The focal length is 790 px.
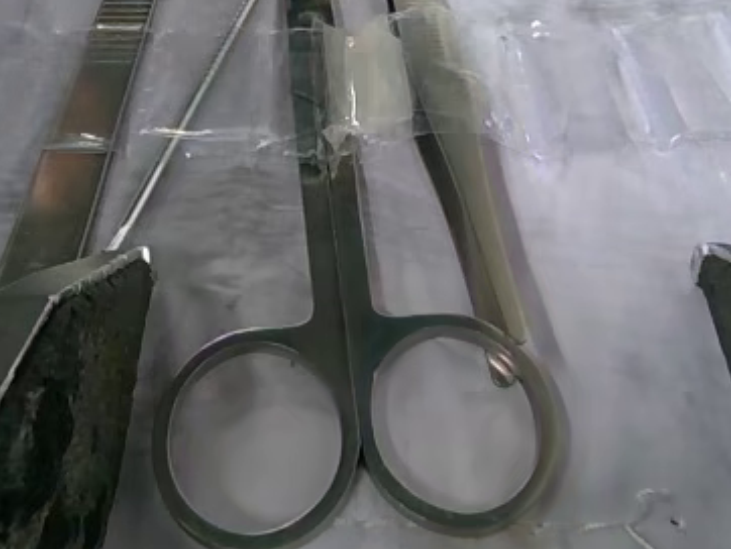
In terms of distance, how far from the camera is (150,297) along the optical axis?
0.325 feet

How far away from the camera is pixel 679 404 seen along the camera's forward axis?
0.094m

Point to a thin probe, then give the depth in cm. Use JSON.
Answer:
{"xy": [227, 45], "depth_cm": 13.2}

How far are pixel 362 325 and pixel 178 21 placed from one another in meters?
0.068

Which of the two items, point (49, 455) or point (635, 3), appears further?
point (635, 3)

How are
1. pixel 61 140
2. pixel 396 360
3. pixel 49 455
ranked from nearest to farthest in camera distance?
pixel 49 455, pixel 396 360, pixel 61 140

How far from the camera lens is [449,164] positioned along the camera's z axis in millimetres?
114

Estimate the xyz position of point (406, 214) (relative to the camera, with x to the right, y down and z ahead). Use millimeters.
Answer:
(6, -8, 111)

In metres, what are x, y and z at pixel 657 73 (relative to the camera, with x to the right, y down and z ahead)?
(0.047, -0.032, 0.126)

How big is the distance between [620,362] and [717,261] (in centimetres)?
1.7

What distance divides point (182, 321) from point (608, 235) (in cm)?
5.8

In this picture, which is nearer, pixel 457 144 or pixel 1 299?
pixel 1 299

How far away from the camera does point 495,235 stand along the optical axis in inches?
4.22

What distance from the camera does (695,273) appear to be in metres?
0.105

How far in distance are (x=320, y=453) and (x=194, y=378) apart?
0.059ft

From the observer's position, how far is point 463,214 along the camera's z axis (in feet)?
0.359

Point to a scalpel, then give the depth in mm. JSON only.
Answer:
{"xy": [83, 128], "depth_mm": 120}

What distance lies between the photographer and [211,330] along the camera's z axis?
0.102m

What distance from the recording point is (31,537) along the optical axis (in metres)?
0.065
